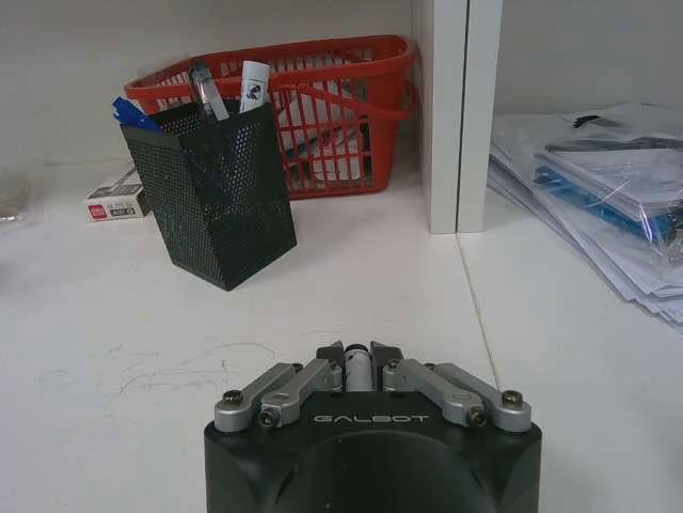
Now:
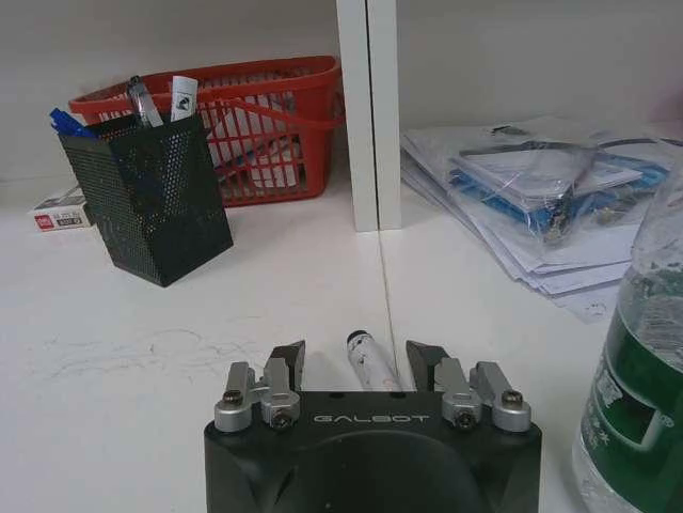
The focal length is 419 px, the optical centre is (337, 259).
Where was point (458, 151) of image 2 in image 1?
[544, 145]
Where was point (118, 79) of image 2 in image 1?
[174, 60]
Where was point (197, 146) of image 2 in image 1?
[267, 140]
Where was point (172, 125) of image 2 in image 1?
[241, 117]
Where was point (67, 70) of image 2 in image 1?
[119, 51]
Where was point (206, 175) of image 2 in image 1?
[275, 172]
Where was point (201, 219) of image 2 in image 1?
[266, 218]
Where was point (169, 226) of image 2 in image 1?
[234, 226]
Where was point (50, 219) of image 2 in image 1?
[104, 209]
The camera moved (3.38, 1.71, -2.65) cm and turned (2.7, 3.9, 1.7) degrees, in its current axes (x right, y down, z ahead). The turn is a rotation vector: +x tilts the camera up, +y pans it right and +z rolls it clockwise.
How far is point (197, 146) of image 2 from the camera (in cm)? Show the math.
Match in image 1: (267, 140)
Lens distortion: small
Without the rotation = (267, 140) rotated by (-2.7, -3.9, -1.7) degrees = (235, 162)
Disparity in x = 235 - 197 = 38 px
Pixels from centre = 235 - 337 = -102 px
Depth = (focal length × move right - pixels from centre × move ahead) / disparity = (419 × 3.38 - (-102) × (-2.65)) / 38 = (1416.22 - 270.3) / 38 = 1145.92 / 38 = 30.2 cm
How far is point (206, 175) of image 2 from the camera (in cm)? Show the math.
Match in image 1: (275, 172)
Lens distortion: small
Without the rotation = (275, 172) rotated by (-2.7, -3.9, -1.7) degrees = (244, 194)
Disparity in x = 244 - 206 = 38 px
Pixels from centre = 244 - 337 = -93 px
Depth = (focal length × move right - pixels from centre × move ahead) / disparity = (419 × 3.38 - (-93) × (-2.65)) / 38 = (1416.22 - 246.45) / 38 = 1169.77 / 38 = 30.8 cm
